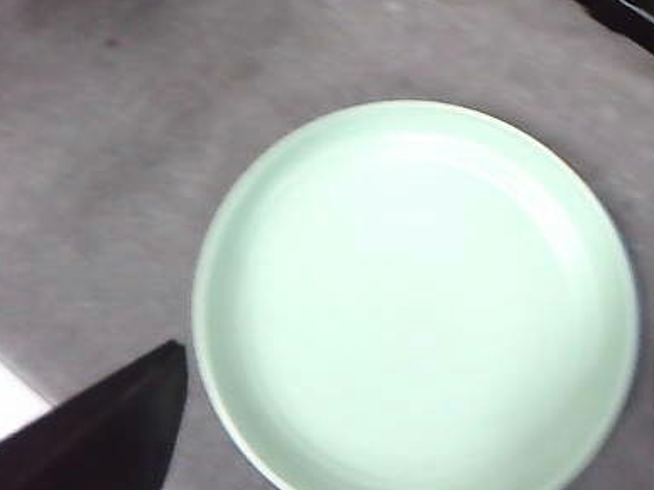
Q: what depth is the green plate at
[A] 22.5 cm
[B] 37.6 cm
A: [B]
Q: Could you tell me whether the green plate would fit into a gap 50 cm wide?
[A] No
[B] Yes
A: [B]
